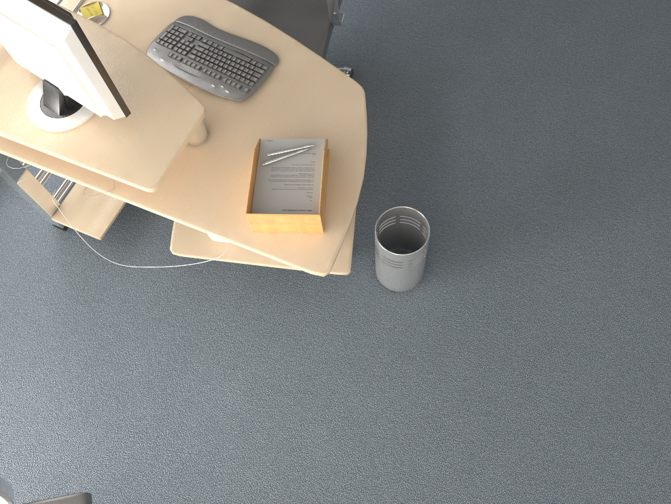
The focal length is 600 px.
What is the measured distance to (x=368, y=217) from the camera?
107 inches

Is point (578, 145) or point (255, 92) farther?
point (578, 145)

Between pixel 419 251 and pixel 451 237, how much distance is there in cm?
46

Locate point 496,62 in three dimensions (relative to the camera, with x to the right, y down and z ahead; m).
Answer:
(0.81, -0.96, 3.05)

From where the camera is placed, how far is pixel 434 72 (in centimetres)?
305

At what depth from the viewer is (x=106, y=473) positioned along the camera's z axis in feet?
7.62

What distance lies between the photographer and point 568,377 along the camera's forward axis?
2357 mm

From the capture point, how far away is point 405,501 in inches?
86.9

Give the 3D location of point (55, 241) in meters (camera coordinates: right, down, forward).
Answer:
(-1.29, -0.05, 2.78)

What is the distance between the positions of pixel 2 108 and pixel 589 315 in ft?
7.55

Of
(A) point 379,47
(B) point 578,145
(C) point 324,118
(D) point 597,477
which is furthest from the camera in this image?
(A) point 379,47

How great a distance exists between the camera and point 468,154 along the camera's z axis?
282 centimetres

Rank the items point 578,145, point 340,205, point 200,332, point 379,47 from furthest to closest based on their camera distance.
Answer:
point 379,47 > point 578,145 > point 200,332 > point 340,205

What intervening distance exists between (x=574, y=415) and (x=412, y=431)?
0.62 m

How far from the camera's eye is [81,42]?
1.58 meters

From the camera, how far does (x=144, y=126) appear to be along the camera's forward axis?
1901 millimetres

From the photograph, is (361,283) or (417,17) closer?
(361,283)

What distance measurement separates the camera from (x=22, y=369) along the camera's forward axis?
2.52 metres

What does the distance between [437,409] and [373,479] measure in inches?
14.0

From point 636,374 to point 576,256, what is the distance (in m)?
0.53

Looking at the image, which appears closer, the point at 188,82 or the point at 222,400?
the point at 188,82

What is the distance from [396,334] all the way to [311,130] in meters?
0.93

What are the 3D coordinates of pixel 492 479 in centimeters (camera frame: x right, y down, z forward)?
(58, 84, 222)
